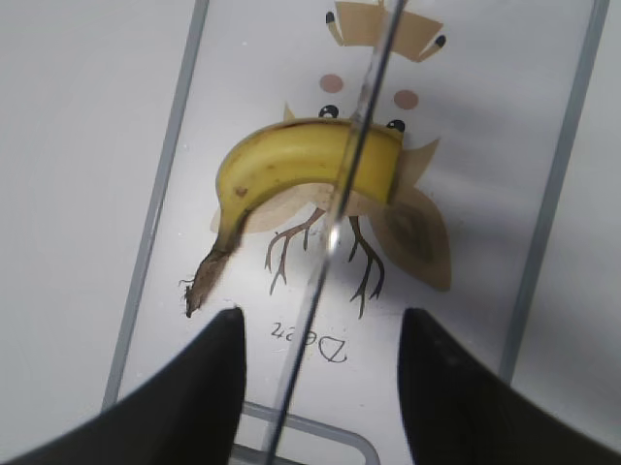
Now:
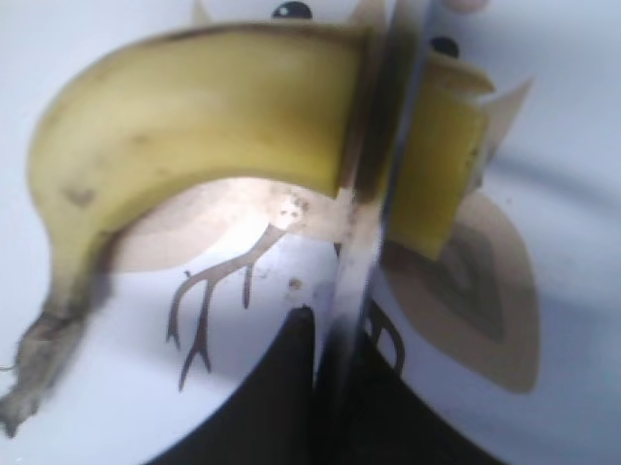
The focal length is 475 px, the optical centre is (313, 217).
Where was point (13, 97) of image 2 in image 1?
[196, 149]
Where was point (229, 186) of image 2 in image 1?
[298, 189]
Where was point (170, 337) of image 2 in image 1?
[266, 266]
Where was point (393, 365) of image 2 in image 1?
[379, 279]
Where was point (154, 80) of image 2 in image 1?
[277, 143]
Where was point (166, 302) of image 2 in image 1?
[265, 248]
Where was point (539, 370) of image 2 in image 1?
[451, 278]
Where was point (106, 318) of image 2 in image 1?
[236, 256]
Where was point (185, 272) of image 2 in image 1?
[275, 232]
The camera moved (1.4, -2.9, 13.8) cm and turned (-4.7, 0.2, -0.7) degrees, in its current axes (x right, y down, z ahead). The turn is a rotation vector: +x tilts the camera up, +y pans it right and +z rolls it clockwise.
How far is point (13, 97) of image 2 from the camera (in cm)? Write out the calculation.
Same point in image 1: (196, 149)
Lens distortion: small
Without the rotation = (196, 149) rotated by (4.7, -0.2, 0.7) degrees = (194, 107)
Disparity in x = 194 - 13 = 181 px
Pixels from centre = 194 - 313 = -119 px
Depth = (focal length * move right - pixels from centre * move ahead) / disparity = (475 * 1.4 - (-119) * 13.8) / 181 = (665 - (-1642.2)) / 181 = 2307.2 / 181 = 12.7 cm
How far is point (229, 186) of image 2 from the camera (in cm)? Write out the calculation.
Same point in image 1: (298, 189)
Lens distortion: small
Without the rotation = (298, 189) rotated by (4.7, -0.2, 0.7) degrees = (297, 149)
Disparity in x = 297 - 229 = 68 px
Pixels from centre = 297 - 313 = -16 px
Depth = (focal length * move right - pixels from centre * move ahead) / disparity = (475 * 1.4 - (-16) * 13.8) / 68 = (665 - (-220.8)) / 68 = 885.8 / 68 = 13.0 cm
